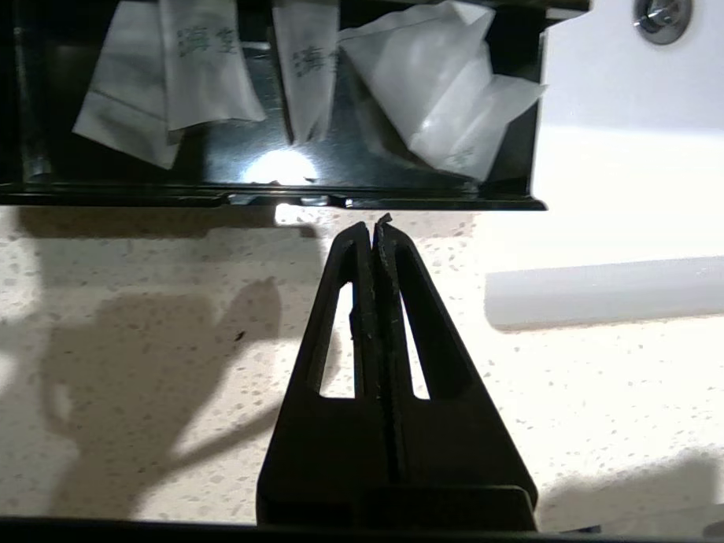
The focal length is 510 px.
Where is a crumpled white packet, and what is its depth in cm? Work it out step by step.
Location: (451, 96)
Edges: (404, 11), (497, 150)
Size in pixels = sqrt((497 - 404)^2 + (150 - 11)^2) = 167 px
Real size ≈ 6.7 cm
Distance from the camera = focal length * real size / size in pixels = 510 * 6.7 / 167 = 20.5 cm
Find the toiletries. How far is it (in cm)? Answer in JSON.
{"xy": [203, 55], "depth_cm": 18.3}
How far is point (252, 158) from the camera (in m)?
0.22
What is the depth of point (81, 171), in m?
0.21
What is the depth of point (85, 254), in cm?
22.4
